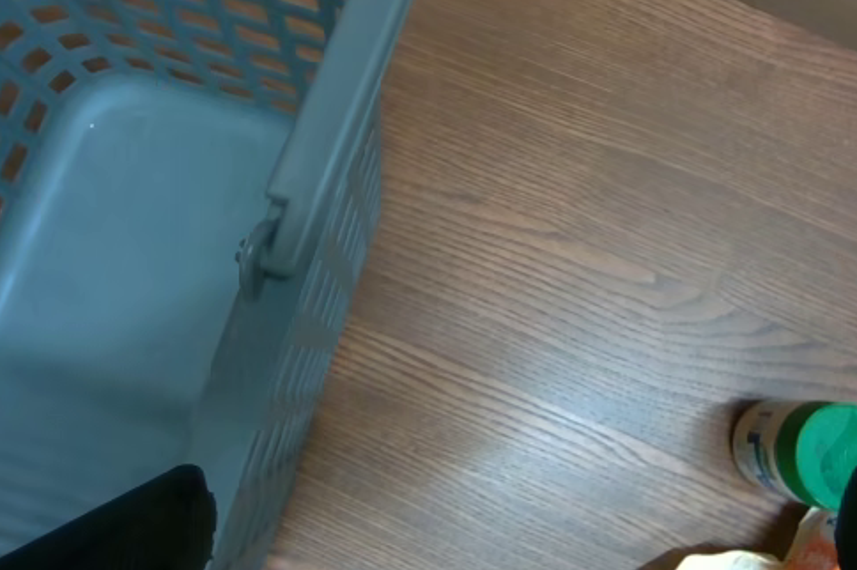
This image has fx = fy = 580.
[request] left or right of the gripper, the green-lidded jar at <802, 443>?
[reply] Right
[request] distance from camera to the green-lidded jar at <802, 443>? A rough figure will do. Say it as you would aloud.
[reply] Thirty-four centimetres
